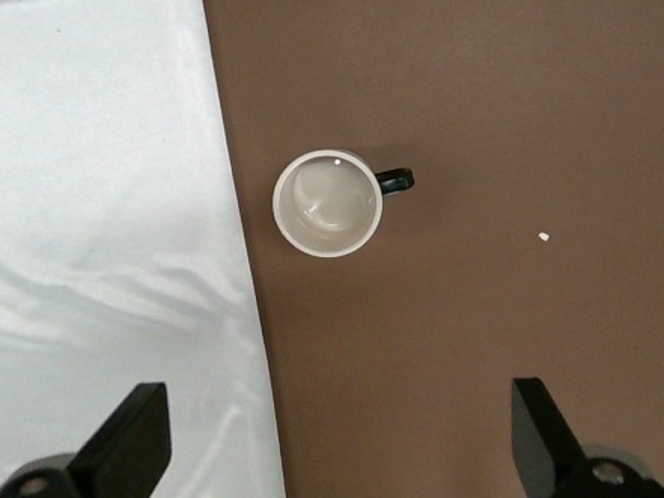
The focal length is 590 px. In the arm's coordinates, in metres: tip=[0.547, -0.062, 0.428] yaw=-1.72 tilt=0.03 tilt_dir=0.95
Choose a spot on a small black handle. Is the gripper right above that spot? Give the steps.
Small black handle: at (395, 181)
Going straight down, the gripper lands at: (376, 204)
Offset right in the image ≈ 0.016 m
Offset up in the image ≈ 0.019 m
Image right, in the arm's axes = (cos(yaw), sin(yaw)) = (cos(-1.72), sin(-1.72)) = (-0.149, -0.989)
Image up, in the arm's axes = (-sin(yaw), cos(yaw)) = (0.989, -0.149)
Move = offset right × image right + offset up × image up = 0.016 × (-0.149, -0.989) + 0.019 × (0.989, -0.149) = (0.016, -0.019) m
Target = tip + move = (0.547, -0.062) + (0.016, -0.019) = (0.563, -0.081) m
Distance to move = √(0.016² + (-0.019)²) = 0.025 m
Lined up (within 0.02 m)? 0.025 ≥ 0.02, so no
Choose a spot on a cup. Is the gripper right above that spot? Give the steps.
Cup: at (327, 196)
Going straight down, the gripper lands at: (376, 204)
Offset right in the image ≈ -0.052 m
Offset up in the image ≈ -0.002 m
Image right, in the arm's axes = (cos(yaw), sin(yaw)) = (cos(-1.72), sin(-1.72)) = (-0.149, -0.989)
Image up, in the arm's axes = (-sin(yaw), cos(yaw)) = (0.989, -0.149)
Move = offset right × image right + offset up × image up = -0.052 × (-0.149, -0.989) + (-0.002) × (0.989, -0.149) = (0.006, 0.052) m
Target = tip + move = (0.547, -0.062) + (0.006, 0.052) = (0.553, -0.010) m
Distance to move = √(0.006² + 0.052²) = 0.052 m
Lined up (within 0.02 m)? 0.052 ≥ 0.02, so no
